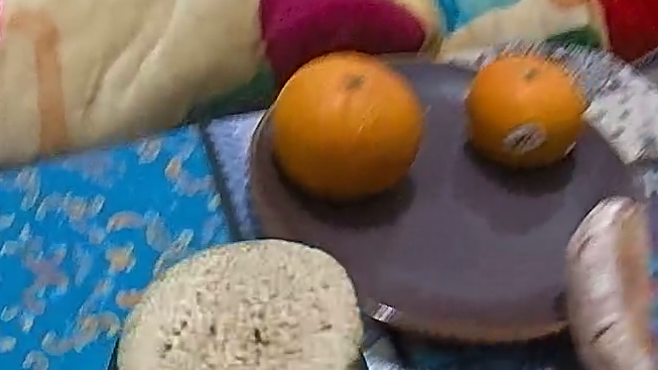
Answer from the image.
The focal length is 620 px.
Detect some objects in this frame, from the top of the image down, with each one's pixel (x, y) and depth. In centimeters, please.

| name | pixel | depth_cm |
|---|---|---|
| orange fruit | [522, 111] | 27.1 |
| orange fruit | [346, 127] | 25.5 |
| purple plate | [471, 248] | 26.2 |

